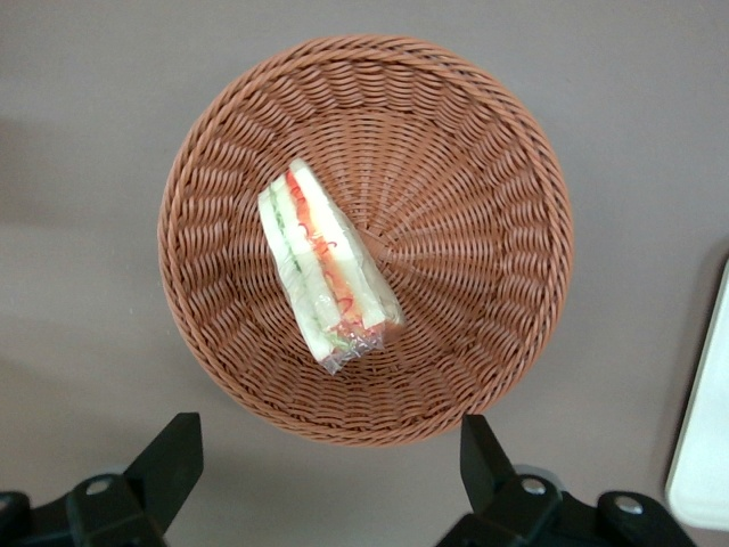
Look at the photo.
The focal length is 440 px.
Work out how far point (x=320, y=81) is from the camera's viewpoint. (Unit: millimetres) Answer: around 305 mm
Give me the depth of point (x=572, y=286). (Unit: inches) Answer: around 14.5 in
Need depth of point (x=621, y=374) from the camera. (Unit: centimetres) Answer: around 38.1 cm
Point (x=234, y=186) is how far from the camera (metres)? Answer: around 0.342 m
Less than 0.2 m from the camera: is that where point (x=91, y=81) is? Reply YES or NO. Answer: NO
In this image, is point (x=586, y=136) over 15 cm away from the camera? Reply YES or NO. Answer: YES
